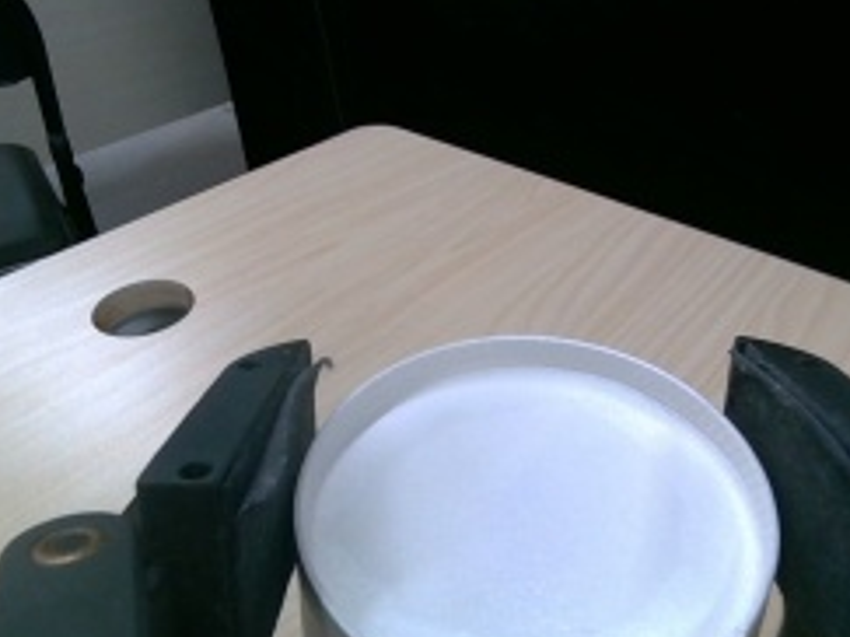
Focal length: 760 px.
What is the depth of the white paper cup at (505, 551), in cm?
7.9
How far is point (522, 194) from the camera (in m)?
0.47
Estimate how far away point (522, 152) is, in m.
1.27
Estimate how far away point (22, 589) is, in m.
0.06
